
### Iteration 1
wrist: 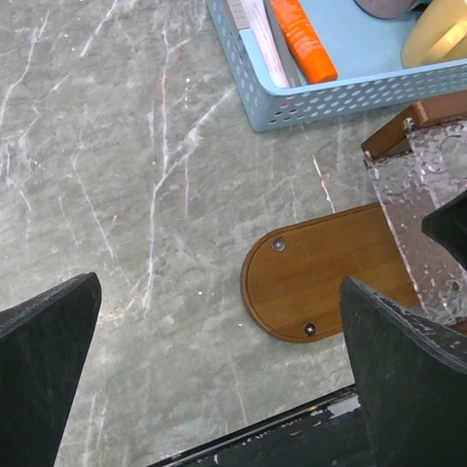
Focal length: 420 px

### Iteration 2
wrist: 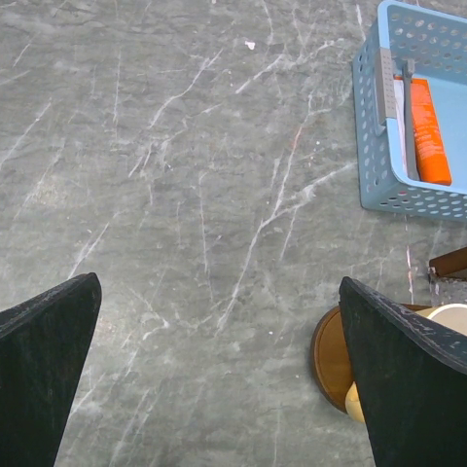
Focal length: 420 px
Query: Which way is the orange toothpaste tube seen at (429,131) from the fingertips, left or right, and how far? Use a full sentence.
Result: For the fingers to line up with the orange toothpaste tube seen at (429,131), the hand should shift 8.6 inches right.

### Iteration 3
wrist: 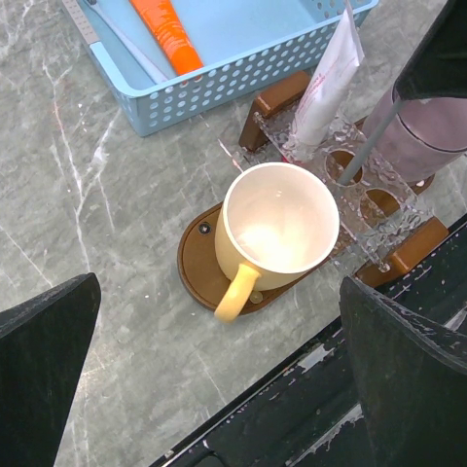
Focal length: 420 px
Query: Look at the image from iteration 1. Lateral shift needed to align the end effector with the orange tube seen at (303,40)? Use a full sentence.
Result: I need to move sideways to line up with the orange tube seen at (303,40), and the move is 2.8 inches right.
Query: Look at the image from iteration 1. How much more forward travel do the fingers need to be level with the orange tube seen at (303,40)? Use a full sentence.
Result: Moving straight along its axis, the tool tip reaches the level of the orange tube seen at (303,40) after 13.4 inches.
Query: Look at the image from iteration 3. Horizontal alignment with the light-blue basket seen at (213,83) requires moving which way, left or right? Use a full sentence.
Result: The light-blue basket seen at (213,83) lies to the gripper's left.
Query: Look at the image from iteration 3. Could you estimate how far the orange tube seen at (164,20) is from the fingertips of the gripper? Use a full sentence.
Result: The separation between the fingertips and the orange tube seen at (164,20) measures 15.6 inches.
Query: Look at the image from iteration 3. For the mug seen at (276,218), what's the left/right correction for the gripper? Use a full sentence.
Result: With respect to the gripper tips, the lateral displacement of the mug seen at (276,218) is 1.5 inches right.
